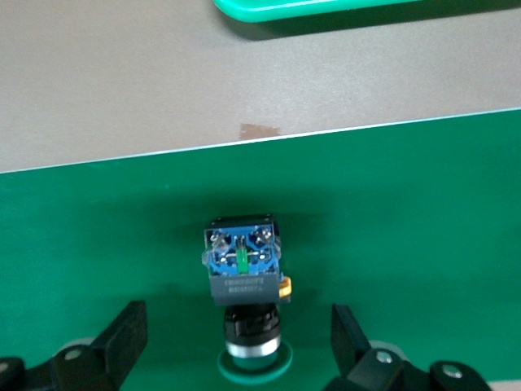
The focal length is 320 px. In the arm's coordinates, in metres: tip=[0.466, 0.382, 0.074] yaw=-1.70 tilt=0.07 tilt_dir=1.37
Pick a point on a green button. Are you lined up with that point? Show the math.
Green button: pixel (242, 281)
Spot straight below the gripper: (241, 311)
Offset right in the image ≈ 0.002 m
Offset up in the image ≈ 0.022 m
Image right, in the arm's axes = (cos(yaw), sin(yaw)) = (cos(-1.70), sin(-1.70)) = (-0.129, -0.992)
Image up, in the arm's axes = (-sin(yaw), cos(yaw)) = (0.992, -0.129)
Move = offset right · image right + offset up · image up = 0.002 · (-0.129, -0.992) + 0.022 · (0.992, -0.129) = (0.022, -0.005) m
Target = tip + move = (0.466, 0.382) + (0.022, -0.005) = (0.488, 0.377) m
Length of the move = √(0.022² + (-0.005)²) = 0.023 m
Lined up (within 0.02 m)? 0.023 ≥ 0.02, so no
